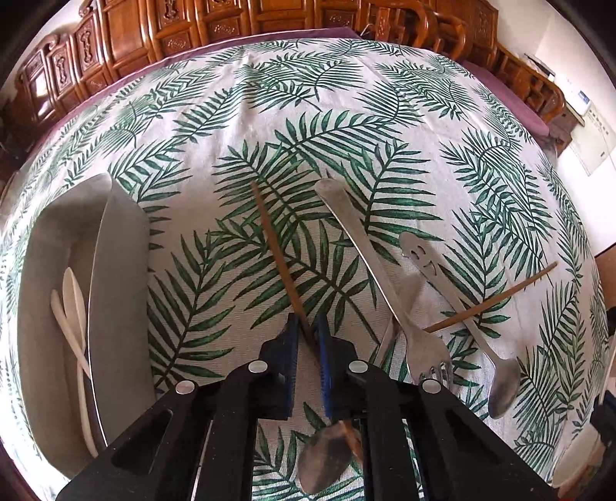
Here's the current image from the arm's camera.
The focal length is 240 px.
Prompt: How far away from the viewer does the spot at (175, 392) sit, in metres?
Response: It's about 0.062 metres away.

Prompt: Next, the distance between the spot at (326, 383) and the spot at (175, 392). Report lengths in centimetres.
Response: ~5.2 centimetres

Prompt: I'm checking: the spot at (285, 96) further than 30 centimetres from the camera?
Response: no

